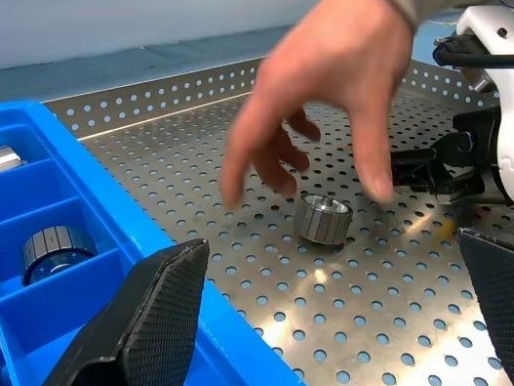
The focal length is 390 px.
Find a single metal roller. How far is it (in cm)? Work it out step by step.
Position in the image: (322, 218)
Edge pixels: (296, 215), (350, 223)
Size in pixels = sqrt((350 - 296)^2 + (223 - 215)^2) = 55 px
True size ≈ 3.7 cm
Distance from the camera = focal length * true size / size in pixels = 390 * 3.7 / 55 = 26.2 cm
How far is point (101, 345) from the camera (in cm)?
6.1
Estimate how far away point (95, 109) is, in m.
0.37
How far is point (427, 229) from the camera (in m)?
0.29
